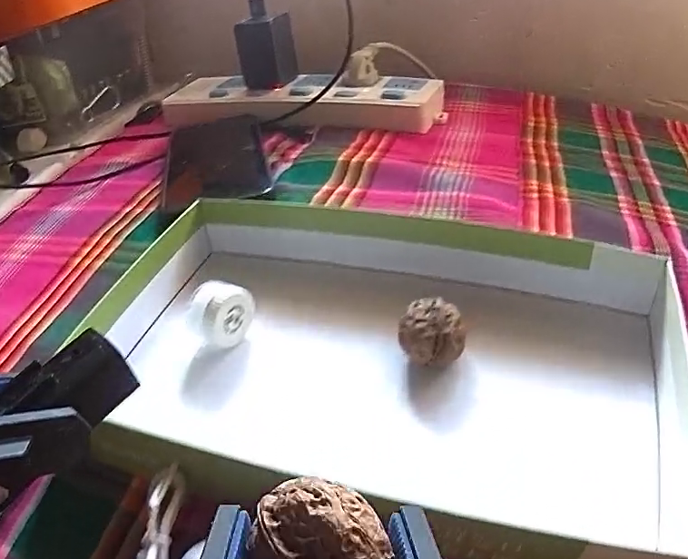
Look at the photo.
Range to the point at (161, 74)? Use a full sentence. From where the picture was taken, the point at (161, 74) is about 0.656 m away.
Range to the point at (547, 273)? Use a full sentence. From where the picture was taken, the point at (547, 273) is about 0.252 m away.
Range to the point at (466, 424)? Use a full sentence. From where the picture was taken, the point at (466, 424) is about 0.205 m away.
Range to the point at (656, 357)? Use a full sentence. From where the picture was taken, the point at (656, 357) is about 0.220 m away.
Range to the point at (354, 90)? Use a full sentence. From where the picture was taken, the point at (354, 90) is about 0.461 m away.
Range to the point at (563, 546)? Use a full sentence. From where the picture was taken, the point at (563, 546) is about 0.133 m away.
